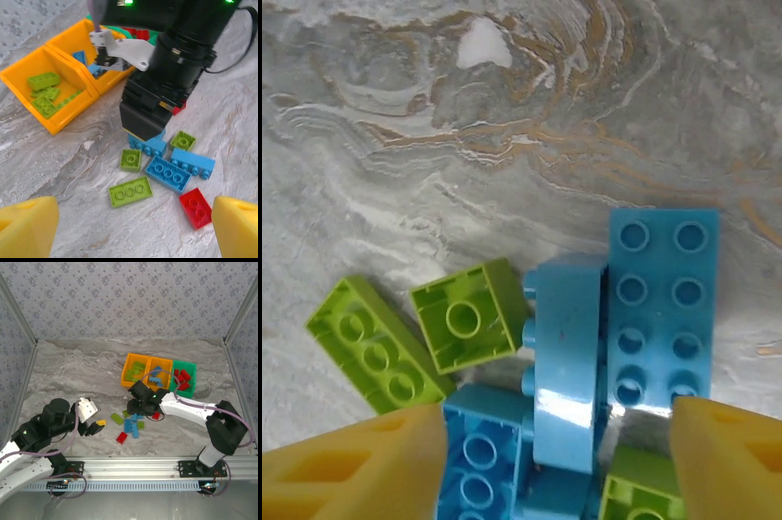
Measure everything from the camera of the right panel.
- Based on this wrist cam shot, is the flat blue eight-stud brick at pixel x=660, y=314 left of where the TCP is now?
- No
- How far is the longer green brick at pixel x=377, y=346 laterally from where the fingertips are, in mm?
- Left: 73 millimeters
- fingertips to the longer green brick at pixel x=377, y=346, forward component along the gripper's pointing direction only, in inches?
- 2.9 inches
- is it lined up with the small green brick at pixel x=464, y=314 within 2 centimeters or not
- No
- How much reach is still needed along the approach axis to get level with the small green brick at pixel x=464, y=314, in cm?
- 5.8 centimeters
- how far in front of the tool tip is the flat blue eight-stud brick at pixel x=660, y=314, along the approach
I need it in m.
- 0.039 meters
